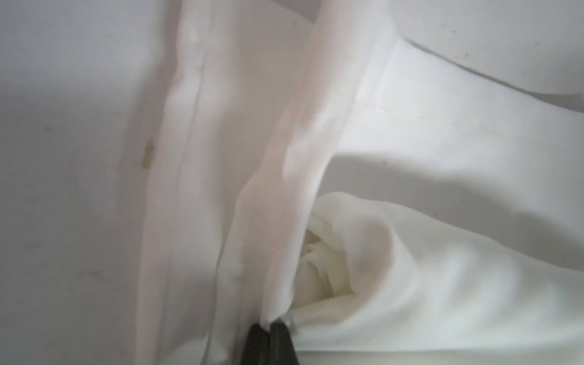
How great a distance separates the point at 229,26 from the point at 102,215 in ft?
0.20

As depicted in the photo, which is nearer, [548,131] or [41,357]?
[41,357]

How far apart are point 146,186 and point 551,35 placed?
20.7 centimetres

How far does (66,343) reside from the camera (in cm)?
6.8

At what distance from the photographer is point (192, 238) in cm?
7.9

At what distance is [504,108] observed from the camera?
0.427 feet

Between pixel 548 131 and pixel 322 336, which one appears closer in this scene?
pixel 322 336

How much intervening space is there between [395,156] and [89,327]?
0.11 metres

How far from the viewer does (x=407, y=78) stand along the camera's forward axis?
0.334ft

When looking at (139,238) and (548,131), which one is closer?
(139,238)

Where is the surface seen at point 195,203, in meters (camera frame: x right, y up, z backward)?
(-0.030, -0.006, -0.078)

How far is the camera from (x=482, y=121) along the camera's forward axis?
0.403 feet

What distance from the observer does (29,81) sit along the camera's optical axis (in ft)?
0.19

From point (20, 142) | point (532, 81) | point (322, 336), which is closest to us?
point (20, 142)

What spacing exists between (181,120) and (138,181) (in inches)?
0.78

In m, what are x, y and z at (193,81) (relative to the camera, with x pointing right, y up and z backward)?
(-0.028, 0.026, -0.072)

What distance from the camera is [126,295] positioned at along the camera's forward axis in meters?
0.07

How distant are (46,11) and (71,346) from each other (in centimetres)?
8.2

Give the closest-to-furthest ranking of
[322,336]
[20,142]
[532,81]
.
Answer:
[20,142] < [322,336] < [532,81]

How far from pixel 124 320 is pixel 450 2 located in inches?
6.36

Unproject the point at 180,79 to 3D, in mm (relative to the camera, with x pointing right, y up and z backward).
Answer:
(-31, 26, -70)

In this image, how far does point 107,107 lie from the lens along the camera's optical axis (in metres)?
0.07

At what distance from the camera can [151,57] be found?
0.07 metres
